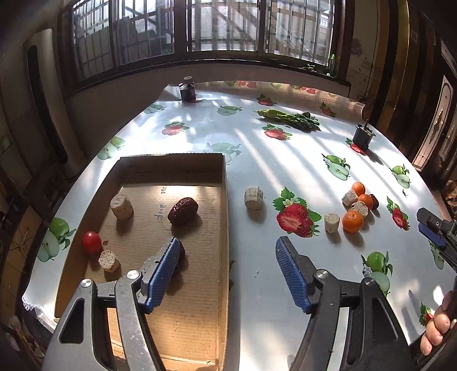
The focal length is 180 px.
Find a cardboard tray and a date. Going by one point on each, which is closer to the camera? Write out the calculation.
Cardboard tray: at (188, 327), depth ≈ 14.2 cm
Date: at (184, 209), depth ≈ 22.4 cm
Comparison: 14.2 < 22.4
Closer: cardboard tray
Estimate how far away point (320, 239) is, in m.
0.221
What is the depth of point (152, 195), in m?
0.268
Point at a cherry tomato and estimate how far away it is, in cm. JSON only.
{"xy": [91, 239], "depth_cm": 17.9}
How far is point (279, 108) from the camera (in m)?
0.563
